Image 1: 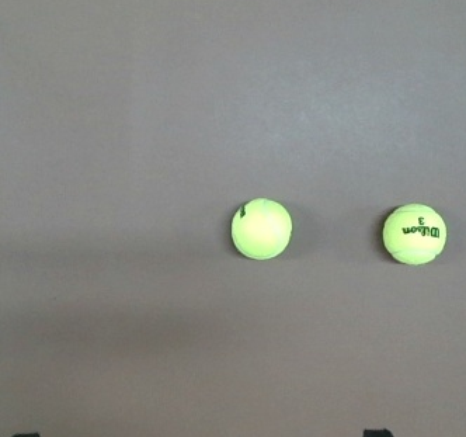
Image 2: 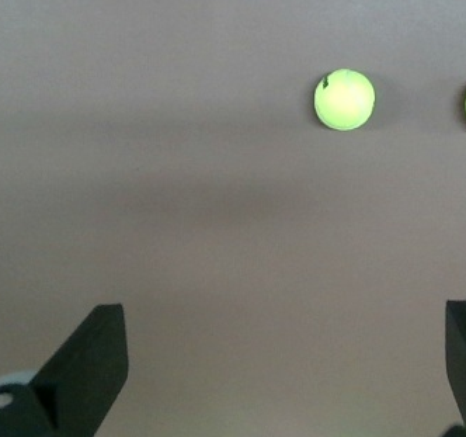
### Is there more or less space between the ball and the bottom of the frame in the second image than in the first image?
more

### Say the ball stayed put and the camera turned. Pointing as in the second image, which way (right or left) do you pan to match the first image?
right

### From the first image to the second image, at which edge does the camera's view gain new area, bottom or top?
bottom

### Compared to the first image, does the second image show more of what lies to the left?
yes

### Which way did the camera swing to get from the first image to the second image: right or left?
left

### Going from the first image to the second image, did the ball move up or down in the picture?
up

